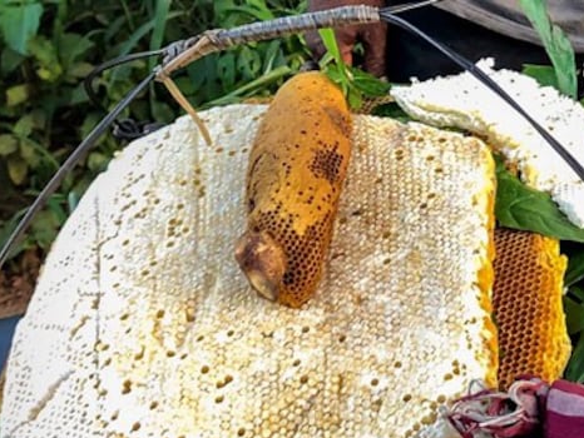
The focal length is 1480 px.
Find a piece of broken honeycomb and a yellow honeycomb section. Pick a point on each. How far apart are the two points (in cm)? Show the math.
Piece of broken honeycomb: at (237, 361), depth ≈ 100.9 cm
Yellow honeycomb section: at (529, 307), depth ≈ 104.1 cm
Offset across the image ≈ 20.5 cm
Depth offset = 104.1 - 100.9 = 3.2 cm
Straight-line distance = sqrt(offset across the image^2 + depth offset^2) = sqrt(20.5^2 + 3.2^2) = 20.7 cm
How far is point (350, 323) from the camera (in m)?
1.018
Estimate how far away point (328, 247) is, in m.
1.056
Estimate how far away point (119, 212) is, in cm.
111.9
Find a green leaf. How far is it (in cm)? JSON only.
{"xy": [547, 215], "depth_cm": 109.5}
